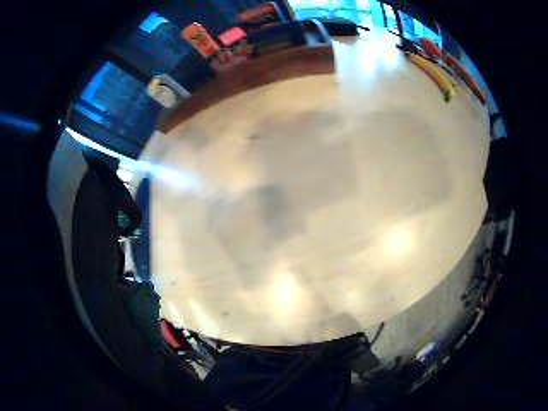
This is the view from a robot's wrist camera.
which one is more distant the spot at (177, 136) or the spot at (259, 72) The spot at (177, 136).
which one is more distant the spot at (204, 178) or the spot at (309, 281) The spot at (204, 178).
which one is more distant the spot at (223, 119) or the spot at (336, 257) The spot at (223, 119).
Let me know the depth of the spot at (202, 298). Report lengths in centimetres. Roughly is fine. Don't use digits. Eleven centimetres.
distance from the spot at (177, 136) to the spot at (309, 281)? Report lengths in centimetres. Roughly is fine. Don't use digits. Thirty-four centimetres.
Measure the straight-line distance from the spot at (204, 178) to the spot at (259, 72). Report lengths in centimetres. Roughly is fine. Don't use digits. Seventeen centimetres.
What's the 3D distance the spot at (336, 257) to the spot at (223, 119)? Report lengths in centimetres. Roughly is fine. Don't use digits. Twenty-two centimetres.
